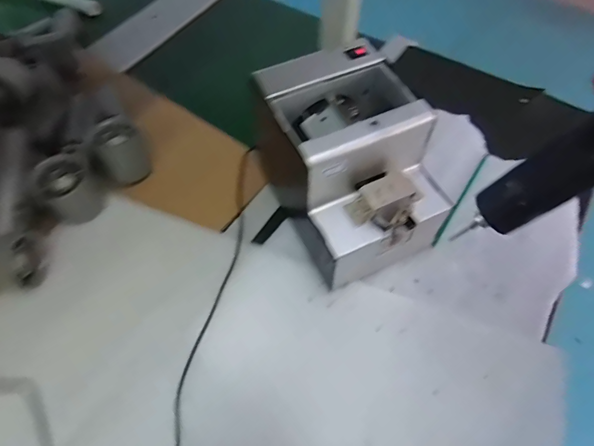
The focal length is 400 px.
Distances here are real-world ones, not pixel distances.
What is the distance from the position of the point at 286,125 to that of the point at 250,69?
19.18 inches

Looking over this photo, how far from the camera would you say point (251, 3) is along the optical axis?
71.9 centimetres

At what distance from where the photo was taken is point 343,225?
36.1 centimetres

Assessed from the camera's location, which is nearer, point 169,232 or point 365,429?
point 365,429

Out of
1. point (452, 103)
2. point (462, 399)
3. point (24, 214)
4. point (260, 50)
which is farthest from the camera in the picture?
point (260, 50)

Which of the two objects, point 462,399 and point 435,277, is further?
point 435,277

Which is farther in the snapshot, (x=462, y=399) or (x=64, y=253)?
(x=64, y=253)

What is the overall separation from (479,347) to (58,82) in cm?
58.6

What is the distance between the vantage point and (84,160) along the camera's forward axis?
43.6 cm

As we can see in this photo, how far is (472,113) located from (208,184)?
44.1 centimetres

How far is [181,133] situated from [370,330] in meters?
0.321

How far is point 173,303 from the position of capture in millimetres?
381

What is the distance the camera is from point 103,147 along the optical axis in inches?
17.52

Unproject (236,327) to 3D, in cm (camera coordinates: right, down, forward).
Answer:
(-5.8, 10.1, 38.7)

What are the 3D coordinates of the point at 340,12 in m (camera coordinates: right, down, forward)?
(0.043, -0.207, 0.394)

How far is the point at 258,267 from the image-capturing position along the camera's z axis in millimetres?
410

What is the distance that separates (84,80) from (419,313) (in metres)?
0.535

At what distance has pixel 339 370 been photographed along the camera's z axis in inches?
14.91

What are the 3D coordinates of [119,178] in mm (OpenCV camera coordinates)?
(-205, -52, 463)

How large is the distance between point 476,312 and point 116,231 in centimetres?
37.4

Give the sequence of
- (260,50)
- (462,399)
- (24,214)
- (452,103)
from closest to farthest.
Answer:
1. (462,399)
2. (24,214)
3. (452,103)
4. (260,50)

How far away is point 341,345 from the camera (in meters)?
0.385

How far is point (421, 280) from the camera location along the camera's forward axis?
1.359 feet
